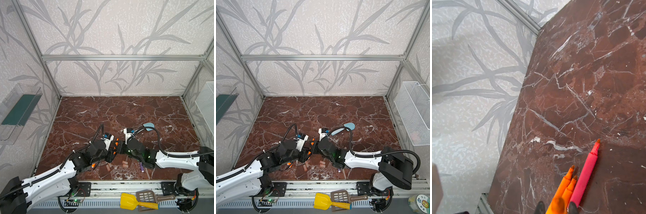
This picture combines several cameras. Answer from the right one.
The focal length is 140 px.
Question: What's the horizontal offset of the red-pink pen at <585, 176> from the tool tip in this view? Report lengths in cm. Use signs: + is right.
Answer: 5.3

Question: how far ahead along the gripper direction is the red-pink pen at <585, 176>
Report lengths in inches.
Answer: 4.4

